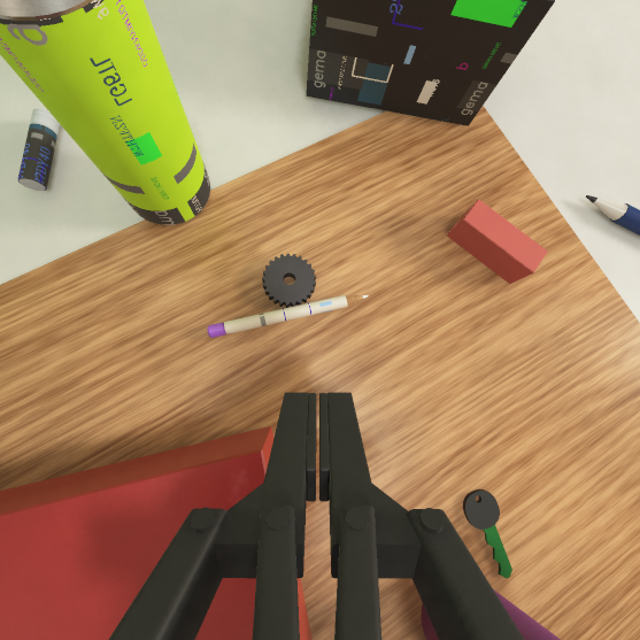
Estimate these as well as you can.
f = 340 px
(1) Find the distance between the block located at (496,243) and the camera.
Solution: 21.6 cm.
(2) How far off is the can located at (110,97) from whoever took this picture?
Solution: 12.6 cm.
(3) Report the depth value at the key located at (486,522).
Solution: 20.3 cm.
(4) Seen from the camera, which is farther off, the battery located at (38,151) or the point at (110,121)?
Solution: The battery located at (38,151).
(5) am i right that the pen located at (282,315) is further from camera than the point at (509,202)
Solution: No.
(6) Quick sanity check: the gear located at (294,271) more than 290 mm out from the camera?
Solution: No.
